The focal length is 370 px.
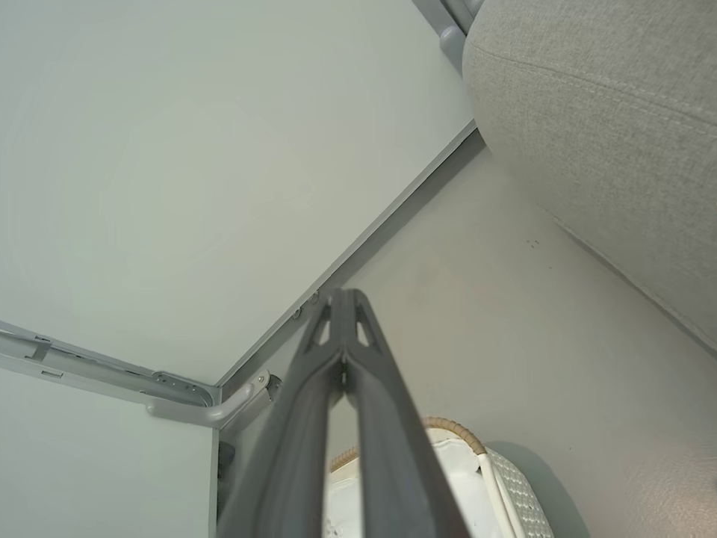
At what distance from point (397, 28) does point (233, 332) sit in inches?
27.69

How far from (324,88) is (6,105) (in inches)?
18.74

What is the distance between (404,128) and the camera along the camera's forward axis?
2.189 feet

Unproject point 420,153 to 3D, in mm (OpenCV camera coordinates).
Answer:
(117, -219, 704)

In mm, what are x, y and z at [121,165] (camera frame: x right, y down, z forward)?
(-396, -173, 577)

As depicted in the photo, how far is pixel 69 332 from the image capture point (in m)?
0.745

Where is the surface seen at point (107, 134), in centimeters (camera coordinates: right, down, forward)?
(-39.9, -21.3, 54.5)

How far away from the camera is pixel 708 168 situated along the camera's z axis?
178mm

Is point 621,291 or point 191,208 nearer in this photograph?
point 621,291

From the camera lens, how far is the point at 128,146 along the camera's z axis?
1.852ft

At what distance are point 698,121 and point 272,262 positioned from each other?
0.687 m

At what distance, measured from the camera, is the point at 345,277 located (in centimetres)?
89.4

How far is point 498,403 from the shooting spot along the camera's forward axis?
0.512 metres

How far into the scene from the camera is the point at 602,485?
39.7cm

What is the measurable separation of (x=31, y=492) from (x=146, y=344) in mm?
343

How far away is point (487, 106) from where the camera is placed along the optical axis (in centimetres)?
35.4

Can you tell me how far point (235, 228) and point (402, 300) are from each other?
0.356 metres

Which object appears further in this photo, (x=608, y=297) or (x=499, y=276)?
(x=499, y=276)

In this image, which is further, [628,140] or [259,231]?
[259,231]

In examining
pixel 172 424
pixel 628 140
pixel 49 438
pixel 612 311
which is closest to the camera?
pixel 628 140

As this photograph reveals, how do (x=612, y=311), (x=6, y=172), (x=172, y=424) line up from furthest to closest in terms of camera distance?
(x=172, y=424), (x=6, y=172), (x=612, y=311)

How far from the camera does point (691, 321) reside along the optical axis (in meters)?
0.297

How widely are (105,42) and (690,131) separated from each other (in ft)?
2.118
